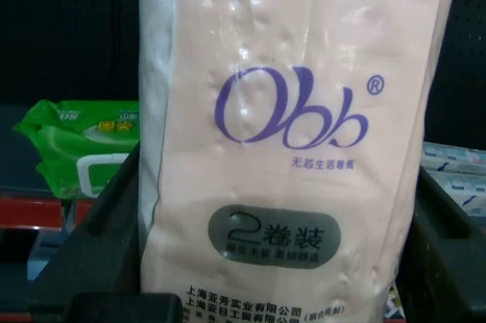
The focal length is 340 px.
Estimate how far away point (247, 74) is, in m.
0.068
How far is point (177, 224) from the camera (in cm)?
7.7
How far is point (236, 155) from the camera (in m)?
0.072
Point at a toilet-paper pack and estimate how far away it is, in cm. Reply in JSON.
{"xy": [272, 152], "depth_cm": 7.2}
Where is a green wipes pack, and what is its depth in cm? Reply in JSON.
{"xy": [82, 132], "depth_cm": 32.0}
